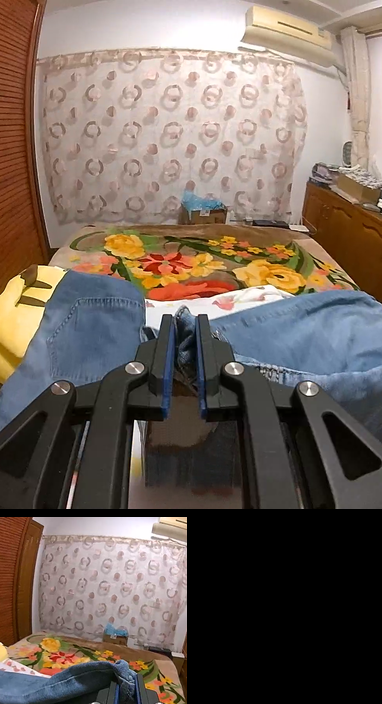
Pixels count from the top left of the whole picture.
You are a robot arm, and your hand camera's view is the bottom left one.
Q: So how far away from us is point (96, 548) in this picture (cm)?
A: 205 centimetres
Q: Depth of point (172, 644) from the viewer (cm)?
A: 191 centimetres
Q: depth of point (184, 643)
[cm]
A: 184 centimetres
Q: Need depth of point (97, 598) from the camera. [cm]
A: 214 centimetres
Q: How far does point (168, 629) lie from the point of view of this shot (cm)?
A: 191 centimetres
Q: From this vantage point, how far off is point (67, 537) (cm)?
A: 214 centimetres
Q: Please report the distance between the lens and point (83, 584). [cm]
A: 216 centimetres
